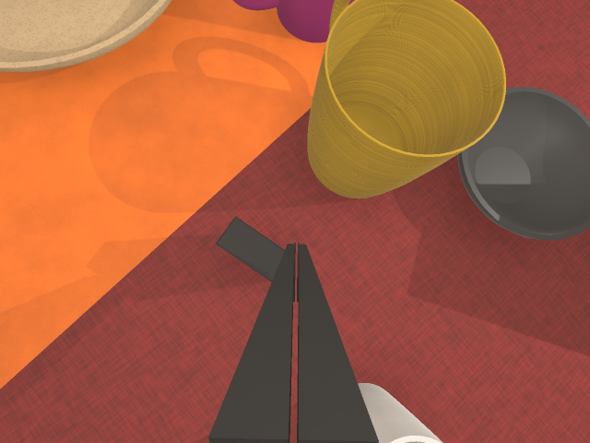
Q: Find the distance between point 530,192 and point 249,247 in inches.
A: 9.9
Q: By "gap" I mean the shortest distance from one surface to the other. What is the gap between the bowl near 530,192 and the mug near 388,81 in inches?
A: 1.0
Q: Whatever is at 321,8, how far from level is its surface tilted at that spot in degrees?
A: 85
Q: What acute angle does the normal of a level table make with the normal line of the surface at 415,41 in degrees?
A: 89
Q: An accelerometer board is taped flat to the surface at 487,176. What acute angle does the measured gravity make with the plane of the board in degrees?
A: 90
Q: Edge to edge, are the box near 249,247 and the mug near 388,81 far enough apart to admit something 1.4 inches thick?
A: Yes
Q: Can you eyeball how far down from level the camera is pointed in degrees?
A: 79
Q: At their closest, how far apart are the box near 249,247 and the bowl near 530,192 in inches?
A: 5.6
